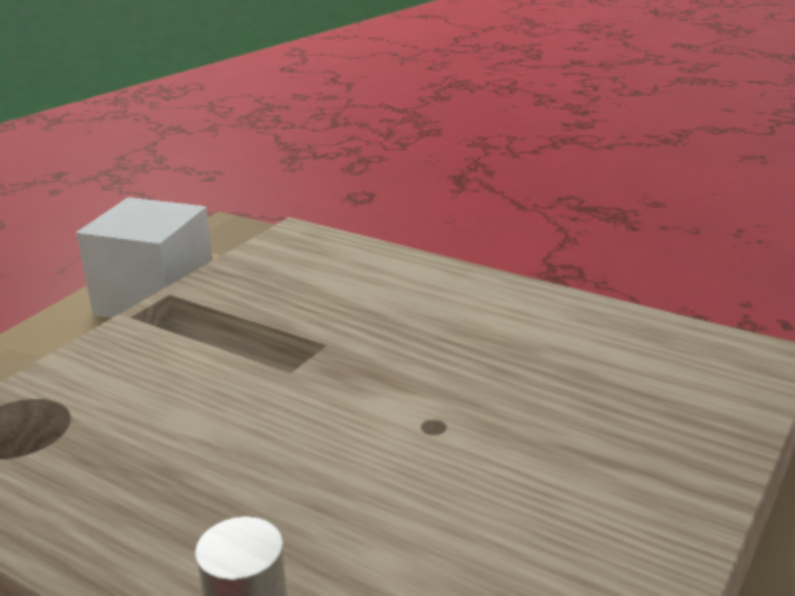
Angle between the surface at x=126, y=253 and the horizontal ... 90°
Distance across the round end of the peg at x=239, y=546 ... 1.6 cm
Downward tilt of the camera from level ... 29°
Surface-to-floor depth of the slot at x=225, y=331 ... 0.9 cm
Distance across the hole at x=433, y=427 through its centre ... 0.7 cm
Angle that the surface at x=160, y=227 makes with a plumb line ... 90°
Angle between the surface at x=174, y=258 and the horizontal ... 90°
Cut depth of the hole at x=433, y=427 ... 0.4 cm
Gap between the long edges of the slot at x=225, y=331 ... 1.9 cm
